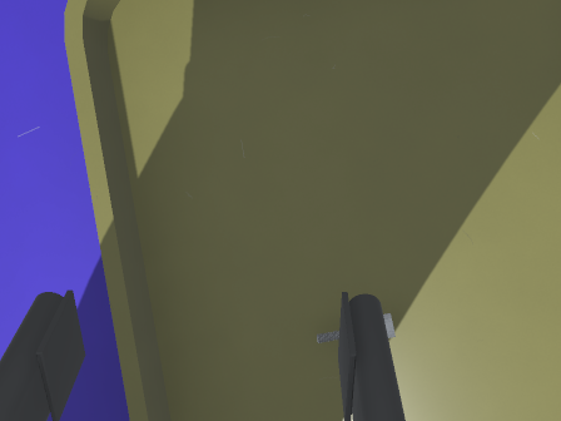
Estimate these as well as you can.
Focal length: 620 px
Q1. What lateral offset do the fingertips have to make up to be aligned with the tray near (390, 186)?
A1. Right: 62 mm

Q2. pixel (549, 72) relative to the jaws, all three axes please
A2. Right: 124 mm / up: 28 mm / forward: 119 mm

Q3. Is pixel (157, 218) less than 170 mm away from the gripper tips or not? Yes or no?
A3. Yes

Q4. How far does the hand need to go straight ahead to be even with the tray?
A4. 103 mm

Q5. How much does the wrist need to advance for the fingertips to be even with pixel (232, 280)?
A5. 91 mm

